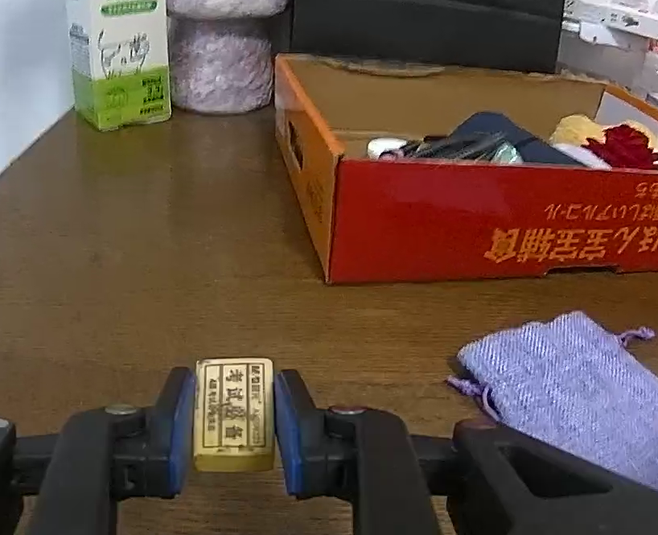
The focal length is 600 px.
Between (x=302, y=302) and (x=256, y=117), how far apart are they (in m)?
0.283

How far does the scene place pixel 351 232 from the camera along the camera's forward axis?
0.292 m

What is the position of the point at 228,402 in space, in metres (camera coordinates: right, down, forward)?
(-0.022, 0.031, 0.134)

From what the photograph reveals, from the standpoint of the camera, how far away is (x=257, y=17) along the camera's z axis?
506mm

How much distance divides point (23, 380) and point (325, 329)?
0.137m

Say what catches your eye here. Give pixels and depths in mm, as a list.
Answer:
- brown table (77,263): 306 mm
- milk carton (119,6): 440 mm

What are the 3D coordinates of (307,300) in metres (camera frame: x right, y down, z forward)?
(-0.010, 0.016, 0.297)

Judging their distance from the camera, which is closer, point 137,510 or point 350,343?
point 137,510

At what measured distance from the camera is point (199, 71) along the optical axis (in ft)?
1.704

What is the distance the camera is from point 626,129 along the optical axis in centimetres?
38.7

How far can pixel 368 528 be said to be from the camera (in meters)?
0.069

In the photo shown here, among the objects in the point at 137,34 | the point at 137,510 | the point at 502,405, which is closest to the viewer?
the point at 137,510

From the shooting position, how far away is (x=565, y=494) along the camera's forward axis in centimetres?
8.4

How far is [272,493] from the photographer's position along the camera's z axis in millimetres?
197

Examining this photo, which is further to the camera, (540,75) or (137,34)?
(540,75)

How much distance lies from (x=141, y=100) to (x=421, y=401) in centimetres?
38.0

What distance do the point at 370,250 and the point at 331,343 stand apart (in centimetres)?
5.6

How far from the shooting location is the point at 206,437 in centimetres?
12.8
